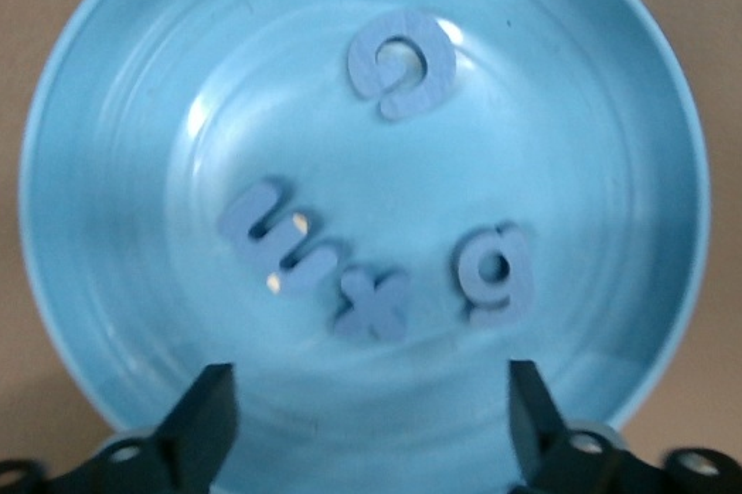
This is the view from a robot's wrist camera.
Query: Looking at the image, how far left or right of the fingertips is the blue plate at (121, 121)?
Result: Left by 76mm.
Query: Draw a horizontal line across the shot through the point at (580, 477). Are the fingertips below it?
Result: No.
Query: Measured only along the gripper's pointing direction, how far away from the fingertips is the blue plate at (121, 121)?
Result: 12mm.
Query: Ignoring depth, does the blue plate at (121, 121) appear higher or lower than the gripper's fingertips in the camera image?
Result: Higher.
